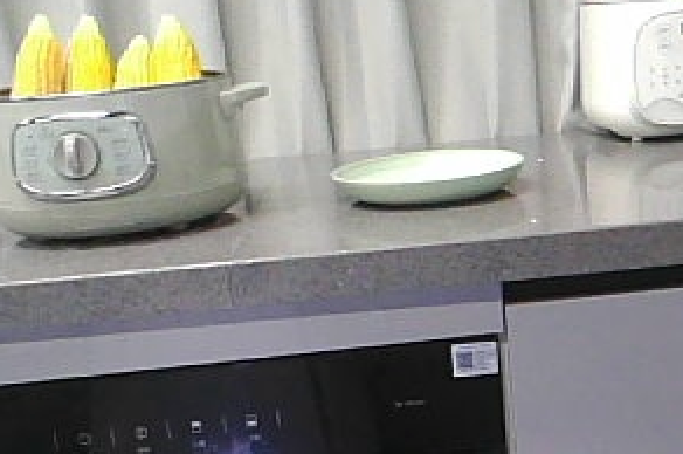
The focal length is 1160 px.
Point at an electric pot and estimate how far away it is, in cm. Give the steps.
Pixel: (118, 160)
Endpoints: (104, 92), (117, 232)
Size in pixels = sqrt((117 - 104)^2 + (232 - 92)^2) = 141 px
Actual size: about 12.4 cm
Distance = focal length * actual size / size in pixels = 1160 * 12.4 / 141 = 102.0 cm
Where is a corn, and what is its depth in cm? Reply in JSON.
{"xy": [92, 71], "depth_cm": 118.2}
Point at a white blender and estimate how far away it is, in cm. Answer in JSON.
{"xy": [670, 1], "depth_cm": 137.5}
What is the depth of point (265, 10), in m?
1.534
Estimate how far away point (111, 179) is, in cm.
103.4
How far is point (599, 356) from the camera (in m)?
1.032
